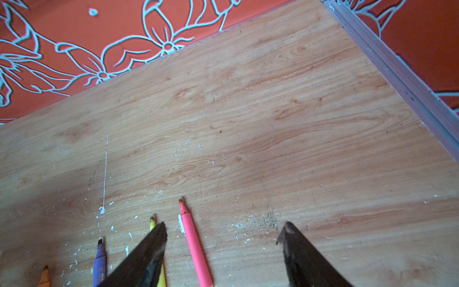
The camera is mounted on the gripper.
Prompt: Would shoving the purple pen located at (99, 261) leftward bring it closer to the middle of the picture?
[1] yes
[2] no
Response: [2] no

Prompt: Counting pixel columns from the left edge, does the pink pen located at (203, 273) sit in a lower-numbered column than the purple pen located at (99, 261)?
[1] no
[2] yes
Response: [1] no

